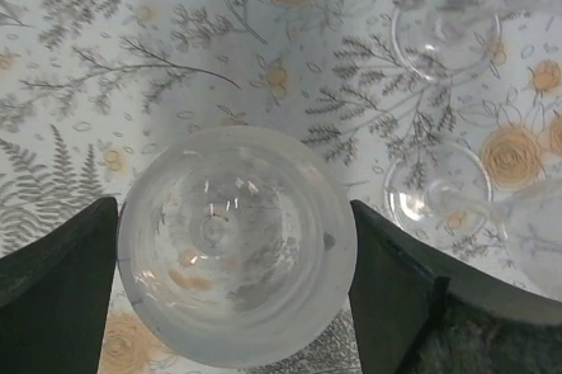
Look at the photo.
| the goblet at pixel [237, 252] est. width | 2.5 inches |
